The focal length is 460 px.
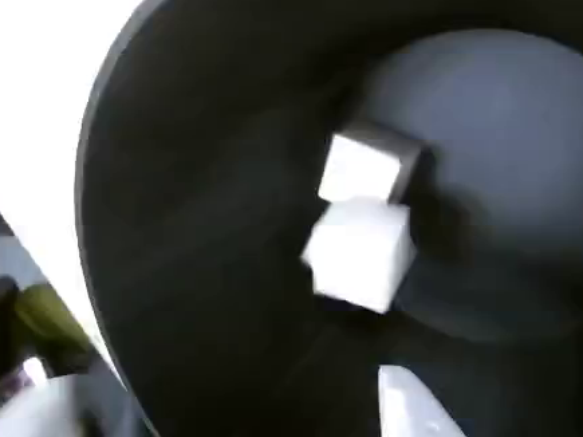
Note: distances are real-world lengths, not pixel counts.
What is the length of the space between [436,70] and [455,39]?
1.1 centimetres

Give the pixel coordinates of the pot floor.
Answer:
(544, 169)

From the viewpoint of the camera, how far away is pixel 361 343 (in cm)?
18.5

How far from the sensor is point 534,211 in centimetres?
16.1

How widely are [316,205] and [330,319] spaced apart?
0.151ft

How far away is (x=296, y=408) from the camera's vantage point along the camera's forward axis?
0.544 feet

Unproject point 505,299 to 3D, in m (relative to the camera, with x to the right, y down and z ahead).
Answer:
(0.078, 0.029, 0.175)

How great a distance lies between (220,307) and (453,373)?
8.9 centimetres

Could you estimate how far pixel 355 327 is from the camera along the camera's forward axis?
7.45 inches

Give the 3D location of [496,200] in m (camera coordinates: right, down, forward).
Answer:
(0.070, -0.006, 0.165)

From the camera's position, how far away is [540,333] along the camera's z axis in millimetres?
172

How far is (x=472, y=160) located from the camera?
0.164 m

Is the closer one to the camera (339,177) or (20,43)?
(339,177)

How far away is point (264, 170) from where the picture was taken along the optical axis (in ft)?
0.536

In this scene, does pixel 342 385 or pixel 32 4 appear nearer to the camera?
pixel 342 385

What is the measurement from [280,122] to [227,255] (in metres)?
0.050

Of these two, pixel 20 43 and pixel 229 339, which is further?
pixel 20 43

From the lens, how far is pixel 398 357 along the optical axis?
18.2 cm
